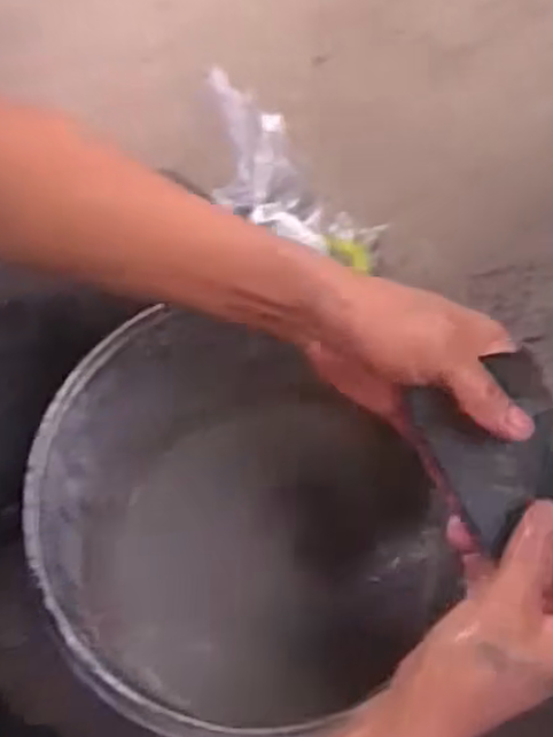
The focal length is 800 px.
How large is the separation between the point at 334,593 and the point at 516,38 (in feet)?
2.897

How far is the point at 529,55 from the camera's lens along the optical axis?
1.155m

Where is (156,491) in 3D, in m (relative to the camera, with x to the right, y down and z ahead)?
(-0.101, 0.107, 0.687)

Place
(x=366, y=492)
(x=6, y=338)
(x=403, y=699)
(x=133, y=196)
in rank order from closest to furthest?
(x=403, y=699)
(x=133, y=196)
(x=6, y=338)
(x=366, y=492)

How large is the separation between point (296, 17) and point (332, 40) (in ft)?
0.196

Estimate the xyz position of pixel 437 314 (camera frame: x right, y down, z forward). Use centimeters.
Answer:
(8.0, -2.5, 39.7)

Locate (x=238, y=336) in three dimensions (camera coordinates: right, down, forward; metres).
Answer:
(-0.028, -0.022, 0.607)

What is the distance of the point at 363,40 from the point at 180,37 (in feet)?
0.829

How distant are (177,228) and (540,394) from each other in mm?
206

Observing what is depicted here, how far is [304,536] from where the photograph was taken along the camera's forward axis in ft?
2.206

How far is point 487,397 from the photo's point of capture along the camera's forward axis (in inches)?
15.41

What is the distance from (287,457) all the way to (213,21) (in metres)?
0.727

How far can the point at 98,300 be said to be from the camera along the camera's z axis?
61.8cm

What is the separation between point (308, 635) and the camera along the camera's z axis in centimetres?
62.9

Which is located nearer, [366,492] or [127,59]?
[366,492]

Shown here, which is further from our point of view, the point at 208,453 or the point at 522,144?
the point at 522,144

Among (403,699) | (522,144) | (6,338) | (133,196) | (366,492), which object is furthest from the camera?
(522,144)

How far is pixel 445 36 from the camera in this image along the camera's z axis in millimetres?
1162

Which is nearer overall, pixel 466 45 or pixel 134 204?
pixel 134 204

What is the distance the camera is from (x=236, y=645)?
0.628m

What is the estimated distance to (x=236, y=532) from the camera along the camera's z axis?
0.678 meters

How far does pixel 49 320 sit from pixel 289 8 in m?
0.742

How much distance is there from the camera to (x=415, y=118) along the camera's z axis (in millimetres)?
1120
